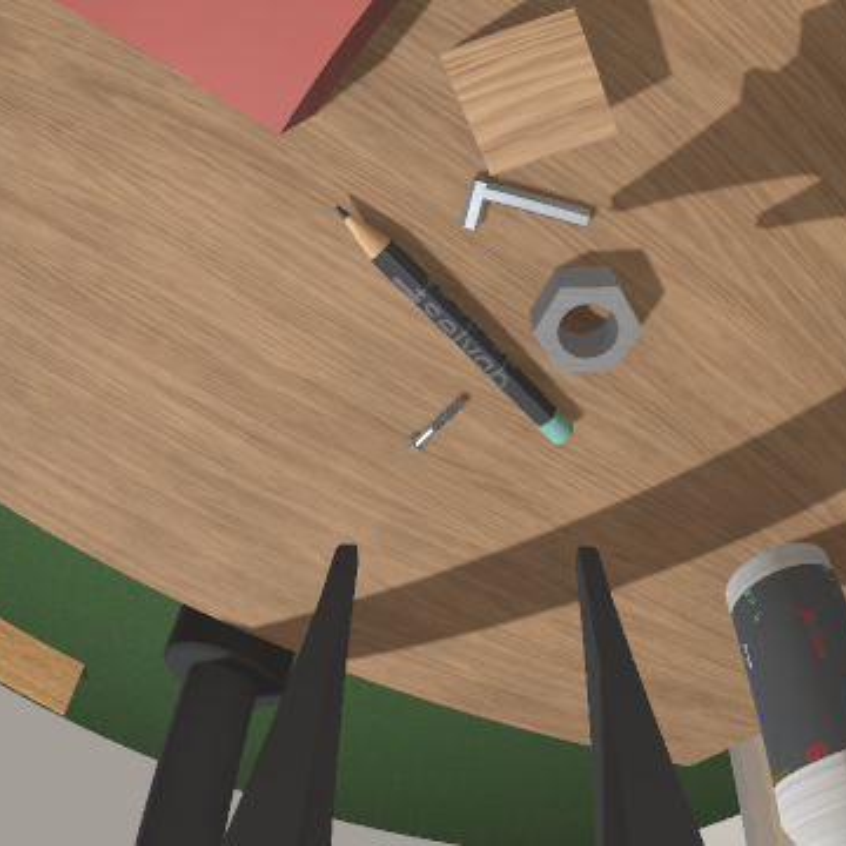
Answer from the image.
**gripper has to go right for the hex key? Answer yes or no.**
Yes.

**How far must you still advance to be level with the hex key? (in inches) A rough figure will do.**
About 4 in along the axis.

**Does the direction the gripper faces take it within 1 in of the block @ (x=529, y=90)? Answer yes or no.**
No.

